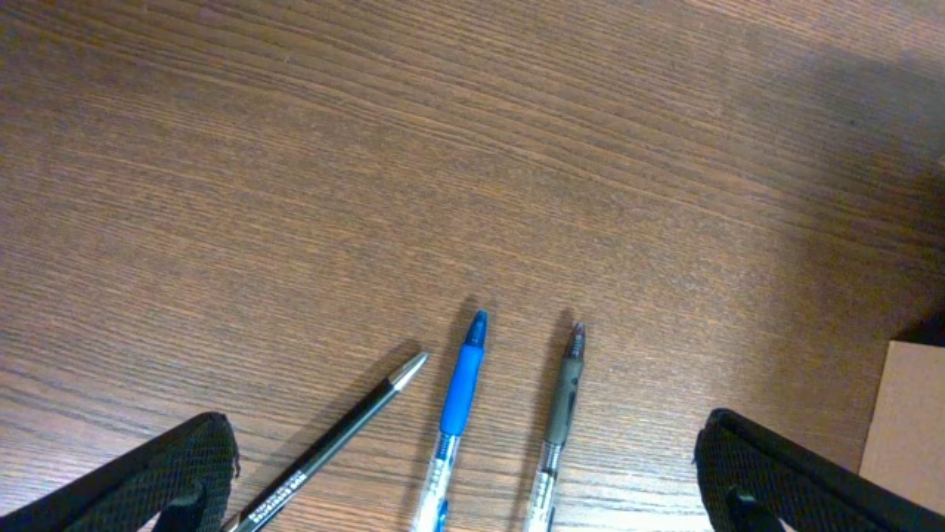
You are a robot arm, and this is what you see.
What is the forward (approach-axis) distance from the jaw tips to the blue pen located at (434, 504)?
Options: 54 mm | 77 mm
77 mm

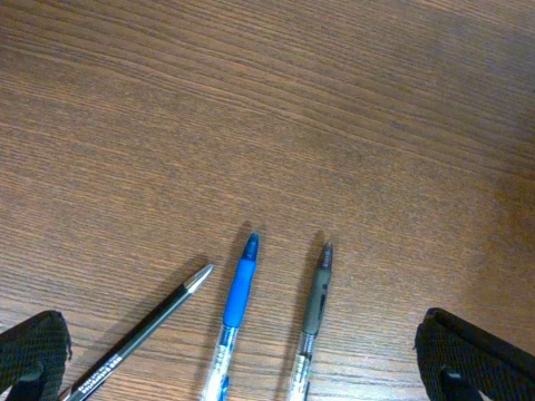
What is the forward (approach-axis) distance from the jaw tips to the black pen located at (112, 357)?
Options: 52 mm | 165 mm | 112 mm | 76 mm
76 mm

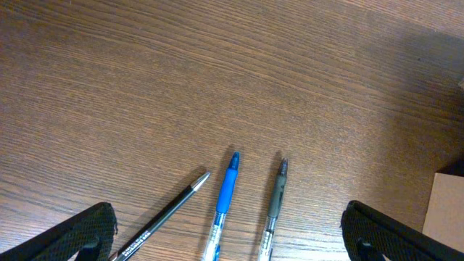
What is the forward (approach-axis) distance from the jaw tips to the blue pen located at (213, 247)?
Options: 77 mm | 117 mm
77 mm

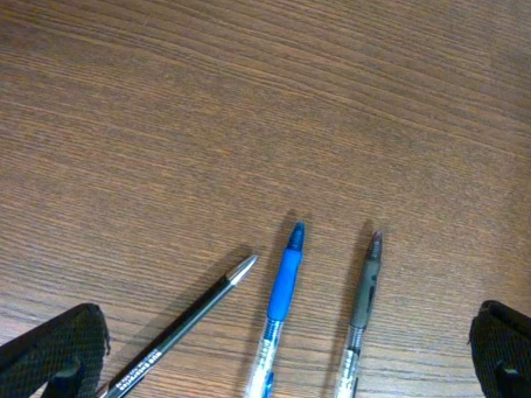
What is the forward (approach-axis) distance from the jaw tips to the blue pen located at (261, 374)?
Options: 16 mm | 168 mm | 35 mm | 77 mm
77 mm

